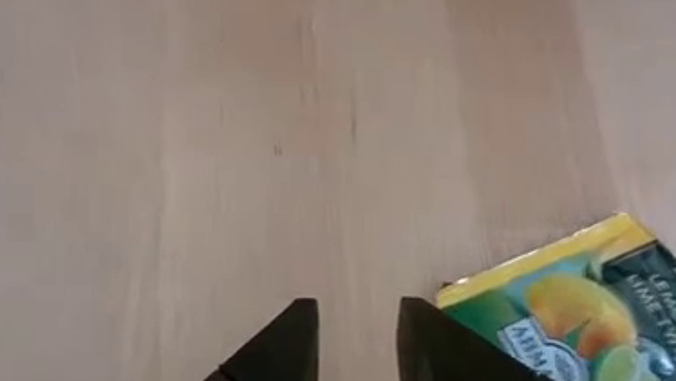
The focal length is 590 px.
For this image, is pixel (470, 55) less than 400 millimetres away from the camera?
yes
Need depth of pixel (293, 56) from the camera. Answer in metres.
0.186 metres
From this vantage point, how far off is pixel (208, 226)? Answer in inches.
6.3 inches
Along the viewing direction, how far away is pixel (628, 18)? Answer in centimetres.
21.6 centimetres
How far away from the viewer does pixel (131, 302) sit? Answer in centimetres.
15.0 centimetres
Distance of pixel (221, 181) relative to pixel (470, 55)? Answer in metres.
0.093 metres
